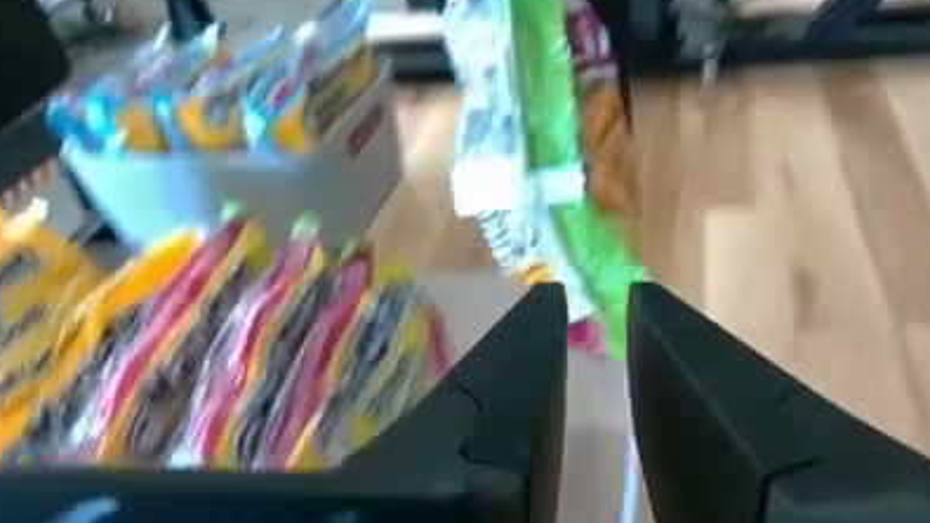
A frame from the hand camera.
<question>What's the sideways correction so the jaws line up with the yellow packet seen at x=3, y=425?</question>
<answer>Left by 194 mm</answer>
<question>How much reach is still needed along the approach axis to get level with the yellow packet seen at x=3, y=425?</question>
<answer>~120 mm</answer>
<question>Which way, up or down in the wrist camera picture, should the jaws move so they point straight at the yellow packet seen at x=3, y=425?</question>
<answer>Down</answer>
